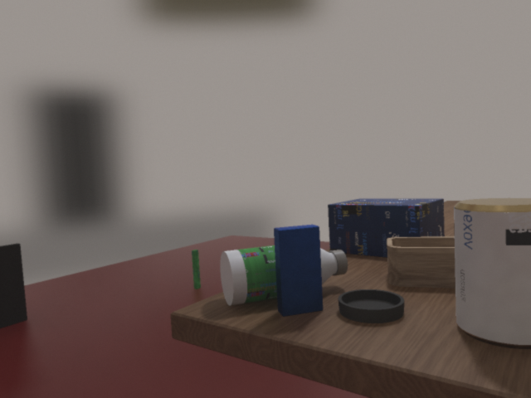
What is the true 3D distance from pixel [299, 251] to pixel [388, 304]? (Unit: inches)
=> 4.2 in
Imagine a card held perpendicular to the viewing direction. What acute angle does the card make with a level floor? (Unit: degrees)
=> 86°
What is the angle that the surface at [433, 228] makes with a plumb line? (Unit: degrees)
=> 0°
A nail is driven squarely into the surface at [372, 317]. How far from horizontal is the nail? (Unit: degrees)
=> 5°
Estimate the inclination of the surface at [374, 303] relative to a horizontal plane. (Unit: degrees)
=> 2°
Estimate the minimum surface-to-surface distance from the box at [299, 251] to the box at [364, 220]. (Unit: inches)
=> 9.7 in
